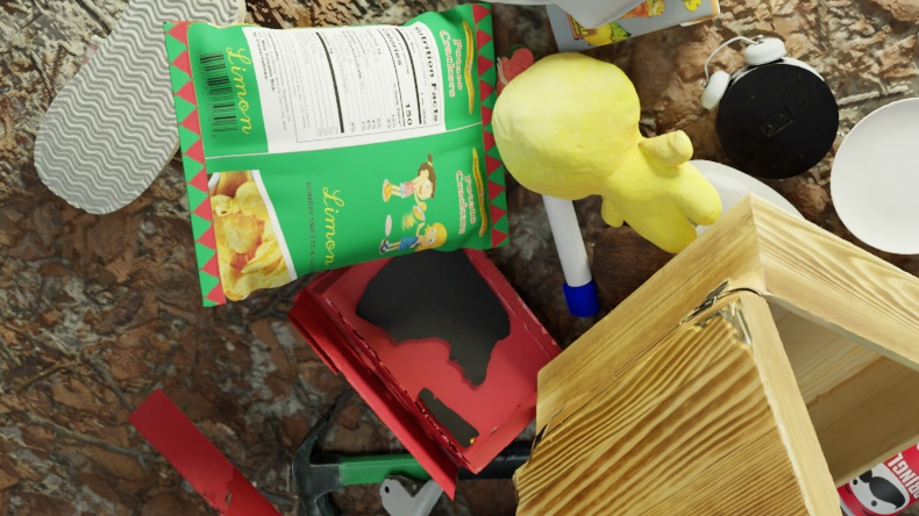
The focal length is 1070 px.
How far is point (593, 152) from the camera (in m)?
0.78
